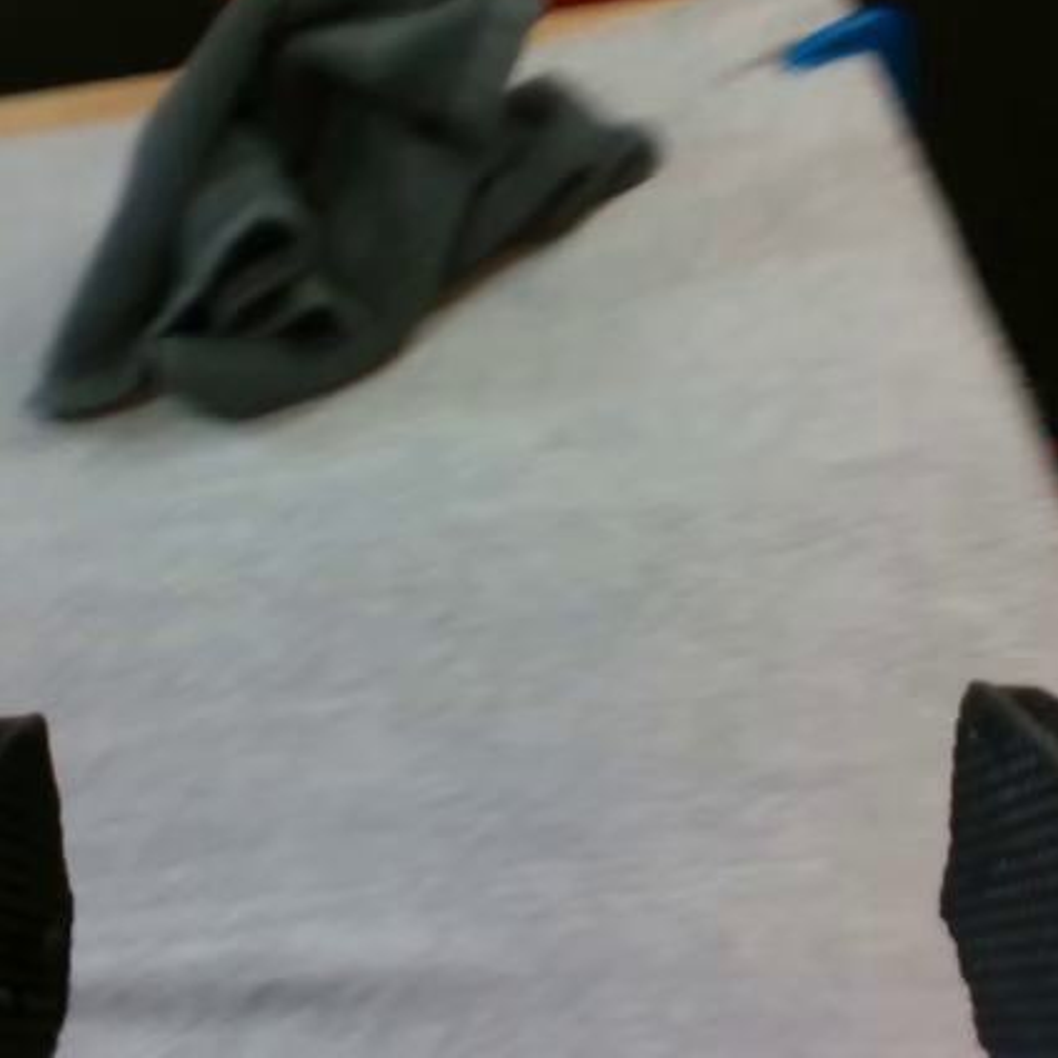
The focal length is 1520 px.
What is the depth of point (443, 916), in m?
0.416
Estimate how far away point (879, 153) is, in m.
0.602
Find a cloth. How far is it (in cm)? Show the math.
Pixel: (338, 158)
Edges: (50, 358), (538, 8)
Size in the image = √((538 - 50)² + (358 - 8)²) = 601 px
Real size ≈ 22.3 cm
Depth = focal length · real size / size in the image = 1520 · 22.3 / 601 = 56.4 cm
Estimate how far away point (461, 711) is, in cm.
46.0
